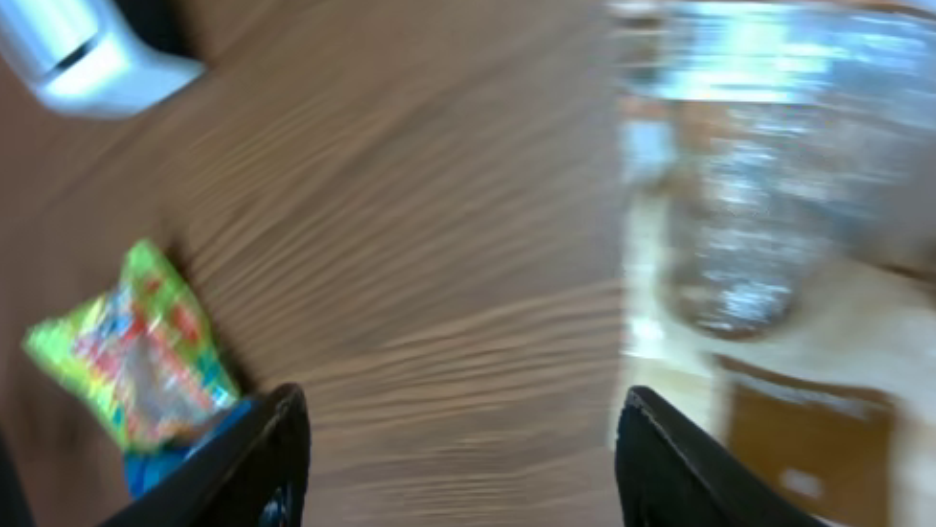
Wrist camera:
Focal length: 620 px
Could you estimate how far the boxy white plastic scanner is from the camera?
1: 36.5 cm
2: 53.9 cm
1
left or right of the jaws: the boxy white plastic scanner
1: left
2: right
1
